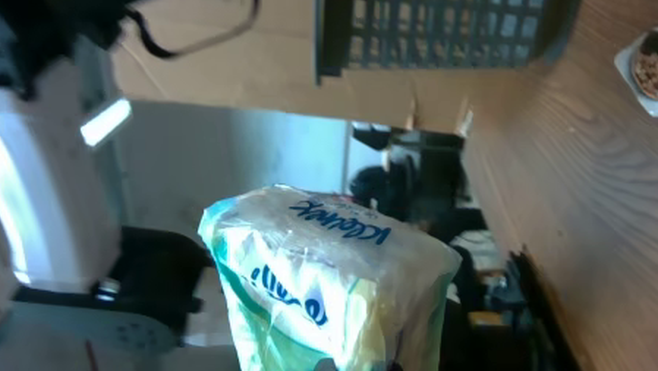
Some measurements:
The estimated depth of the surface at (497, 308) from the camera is 54.0 cm.
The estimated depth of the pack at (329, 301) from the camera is 8.9 cm.
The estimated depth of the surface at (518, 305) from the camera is 51.0 cm.
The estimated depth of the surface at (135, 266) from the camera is 40.7 cm.
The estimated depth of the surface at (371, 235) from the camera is 9.8 cm.
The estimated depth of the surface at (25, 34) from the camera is 24.9 cm.
